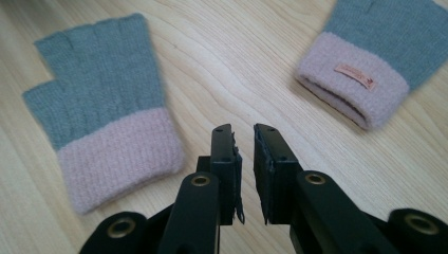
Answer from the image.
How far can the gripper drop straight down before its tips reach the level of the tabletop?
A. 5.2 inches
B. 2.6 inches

B

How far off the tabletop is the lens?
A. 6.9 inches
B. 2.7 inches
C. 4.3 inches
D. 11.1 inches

A

